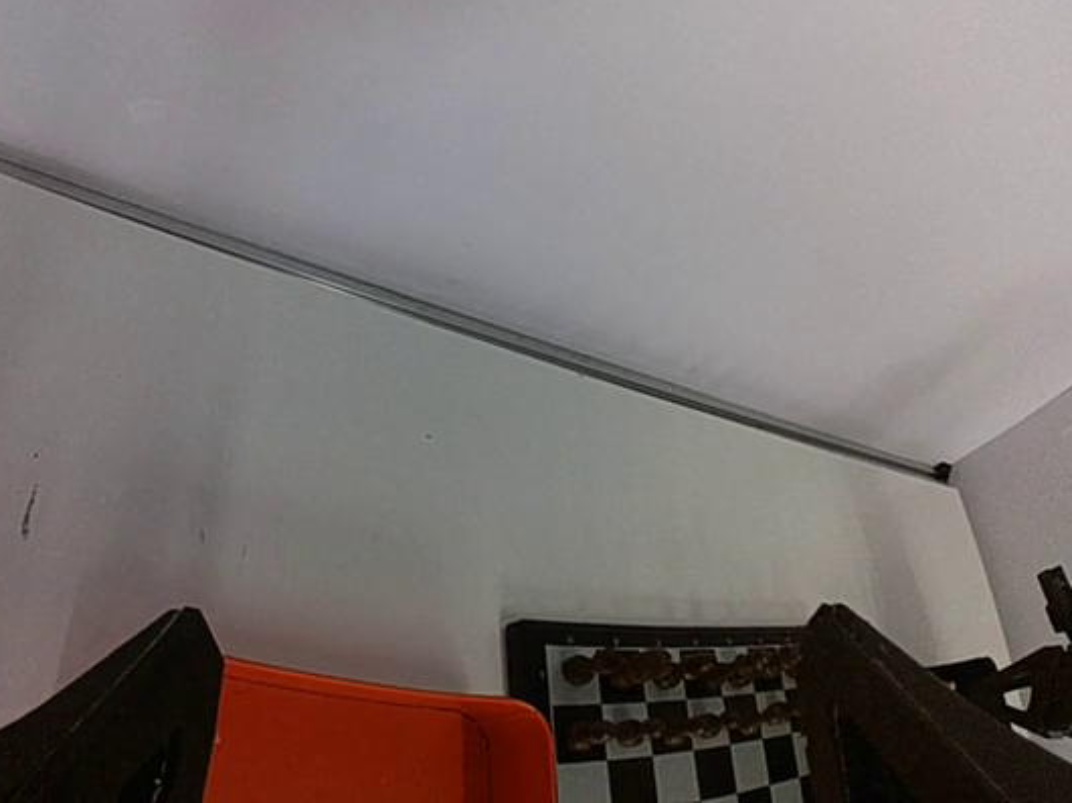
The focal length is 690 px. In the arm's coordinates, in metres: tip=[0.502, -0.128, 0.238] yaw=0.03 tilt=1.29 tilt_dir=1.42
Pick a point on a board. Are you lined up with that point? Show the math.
Board: pixel (739, 767)
Where the gripper would land, going straight down: (215, 760)
Offset right in the image ≈ 0.293 m
Offset up in the image ≈ 0.016 m
Image right, in the arm's axes = (cos(yaw), sin(yaw)) = (cos(0.03), sin(0.03)) = (1.000, 0.030)
Image up, in the arm's axes = (-sin(yaw), cos(yaw)) = (-0.030, 1.000)
Move = offset right * image right + offset up * image up = 0.293 * (1.000, 0.030) + 0.016 * (-0.030, 1.000) = (0.293, 0.025) m
New position = tip + move = (0.502, -0.128) + (0.293, 0.025) = (0.795, -0.103) m
Length of the move = sqrt(0.293^2 + 0.025^2) = 0.294 m
Lined up (within 0.02 m)? 0.294 >= 0.02, so no
